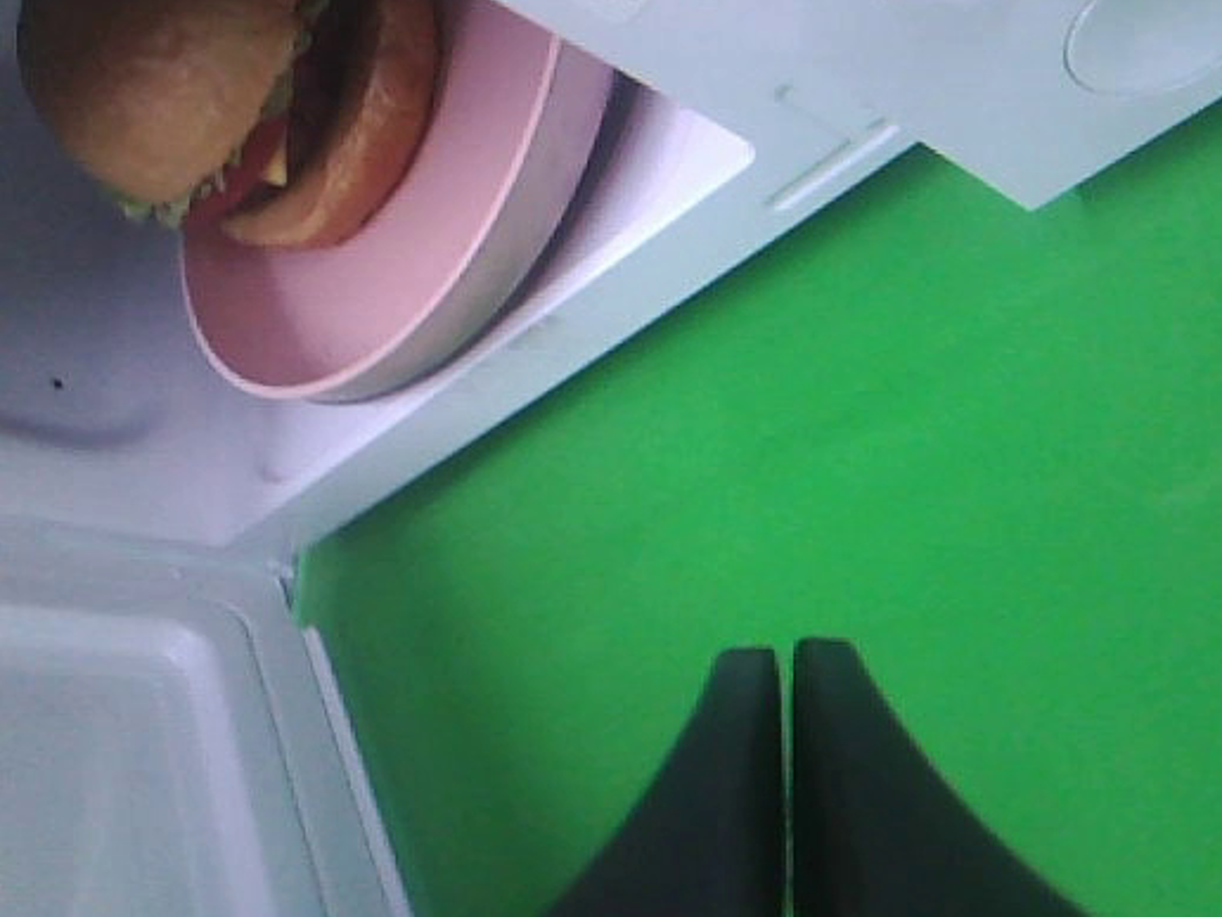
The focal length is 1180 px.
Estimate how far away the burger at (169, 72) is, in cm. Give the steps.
Real span ≈ 12.4 cm
Opposite edges: (22, 72), (436, 72)
Apparent span = 436 − 22 = 414 px
Distance from the camera = focal length × real span / apparent span = 1180 × 12.4 / 414 = 35.3 cm
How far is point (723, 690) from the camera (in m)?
0.10
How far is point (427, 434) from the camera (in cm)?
35.8
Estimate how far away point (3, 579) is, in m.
0.35
